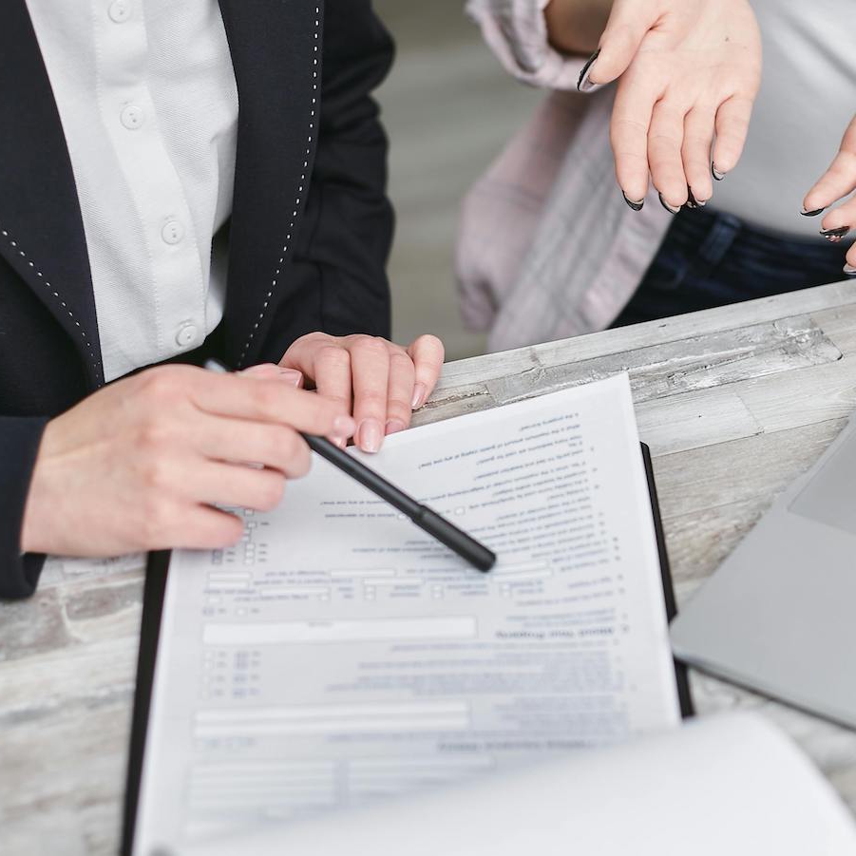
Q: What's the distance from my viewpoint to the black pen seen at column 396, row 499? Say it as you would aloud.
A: sixty-three centimetres
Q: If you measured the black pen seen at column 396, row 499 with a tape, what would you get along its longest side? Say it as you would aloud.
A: fourteen centimetres
